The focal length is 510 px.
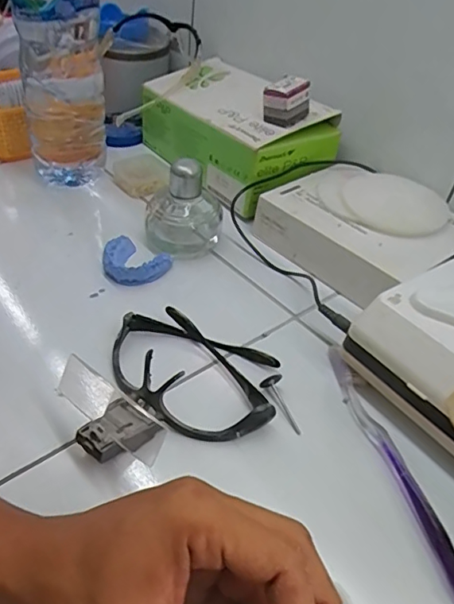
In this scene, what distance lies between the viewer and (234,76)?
624mm

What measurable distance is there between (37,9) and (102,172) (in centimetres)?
18.0

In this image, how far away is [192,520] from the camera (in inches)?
8.42

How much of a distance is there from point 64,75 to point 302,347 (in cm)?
37.3

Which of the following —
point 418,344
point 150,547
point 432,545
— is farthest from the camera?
point 418,344

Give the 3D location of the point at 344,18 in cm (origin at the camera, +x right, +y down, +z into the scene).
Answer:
(20.1, -49.9, 94.8)

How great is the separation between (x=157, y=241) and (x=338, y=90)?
2.297 ft

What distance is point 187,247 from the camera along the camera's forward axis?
50.6 centimetres

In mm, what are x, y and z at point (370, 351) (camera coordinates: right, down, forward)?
(97, 35, 370)

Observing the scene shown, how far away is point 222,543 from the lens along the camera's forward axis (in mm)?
213

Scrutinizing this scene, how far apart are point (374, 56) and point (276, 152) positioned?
25.55 inches

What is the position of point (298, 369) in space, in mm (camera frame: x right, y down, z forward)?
(53, 53, 407)

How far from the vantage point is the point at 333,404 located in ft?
1.259

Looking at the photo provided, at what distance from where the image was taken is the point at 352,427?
0.365 m

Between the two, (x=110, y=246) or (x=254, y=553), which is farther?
(x=110, y=246)

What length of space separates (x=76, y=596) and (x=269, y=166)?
421 mm

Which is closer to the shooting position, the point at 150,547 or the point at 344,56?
the point at 150,547

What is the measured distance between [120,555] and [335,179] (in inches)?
16.74

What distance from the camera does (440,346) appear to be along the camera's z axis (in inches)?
13.70

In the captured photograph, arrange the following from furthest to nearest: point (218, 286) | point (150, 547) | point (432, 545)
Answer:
point (218, 286)
point (432, 545)
point (150, 547)

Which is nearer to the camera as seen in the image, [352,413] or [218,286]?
[352,413]

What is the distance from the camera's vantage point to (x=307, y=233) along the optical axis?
1.610ft

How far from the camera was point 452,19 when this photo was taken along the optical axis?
1033mm
